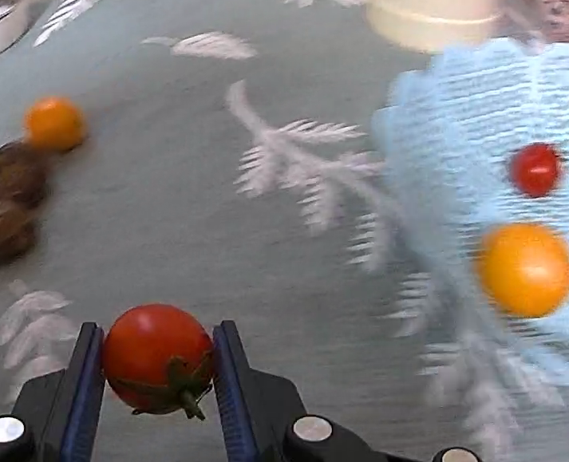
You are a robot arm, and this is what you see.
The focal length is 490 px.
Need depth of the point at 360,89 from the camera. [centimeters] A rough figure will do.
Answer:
The camera is 32 cm from the point at 360,89.
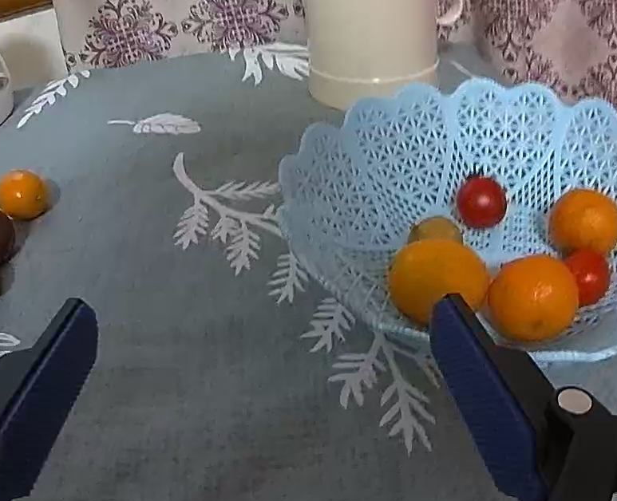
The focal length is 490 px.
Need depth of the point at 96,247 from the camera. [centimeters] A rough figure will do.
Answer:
The camera is 28 cm from the point at 96,247.
